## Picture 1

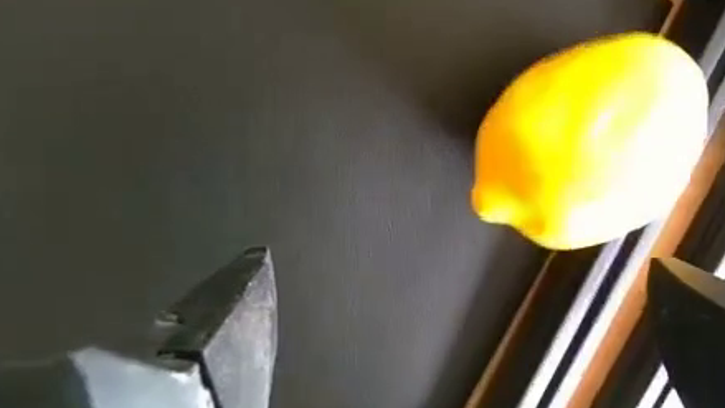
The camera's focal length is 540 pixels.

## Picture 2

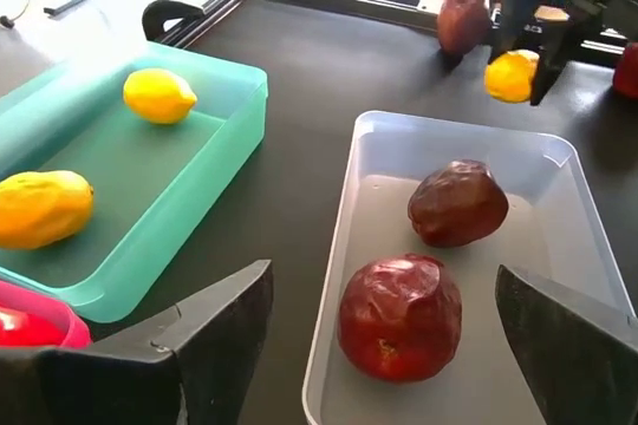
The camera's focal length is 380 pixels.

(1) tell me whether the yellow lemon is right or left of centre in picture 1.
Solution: right
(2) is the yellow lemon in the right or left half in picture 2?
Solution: left
